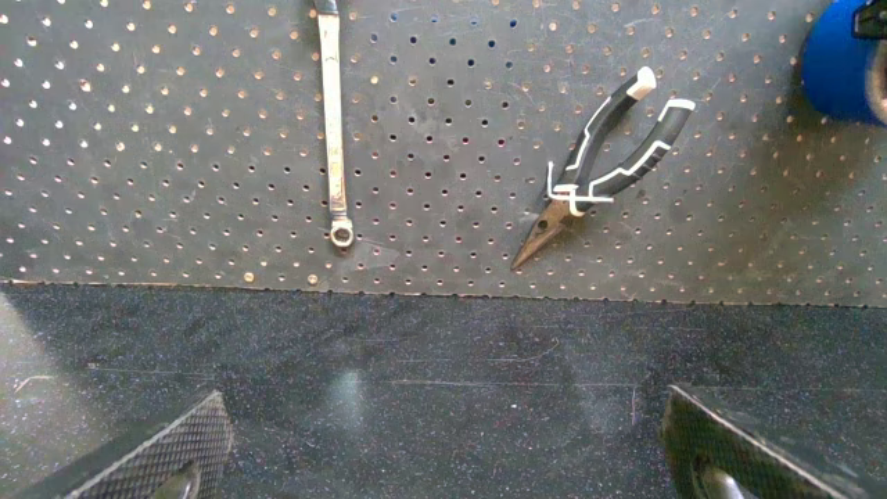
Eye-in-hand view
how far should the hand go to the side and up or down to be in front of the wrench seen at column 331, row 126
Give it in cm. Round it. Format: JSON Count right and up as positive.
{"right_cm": -9, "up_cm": 1}
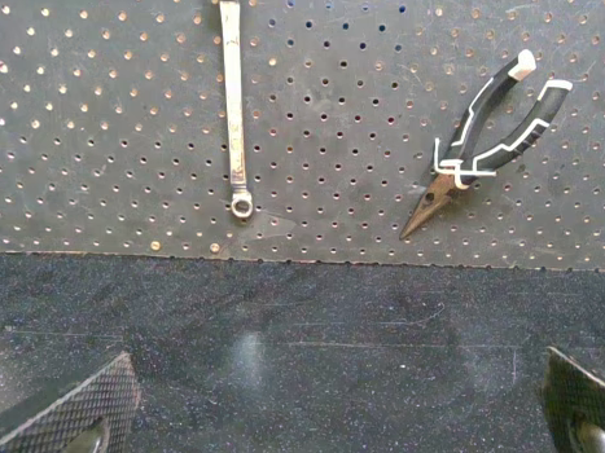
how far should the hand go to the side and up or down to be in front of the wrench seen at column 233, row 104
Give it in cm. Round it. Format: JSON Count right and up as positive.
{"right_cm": -9, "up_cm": 1}
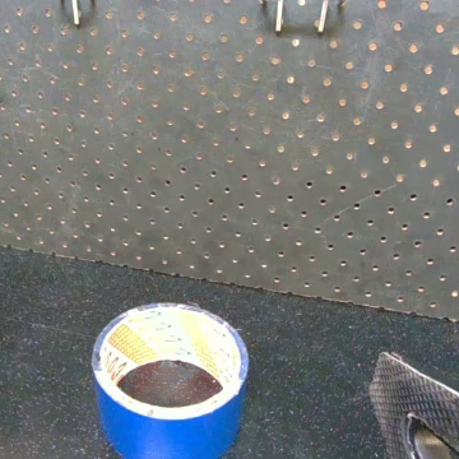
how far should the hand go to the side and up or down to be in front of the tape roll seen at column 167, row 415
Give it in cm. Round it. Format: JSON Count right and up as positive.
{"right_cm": -1, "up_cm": -10}
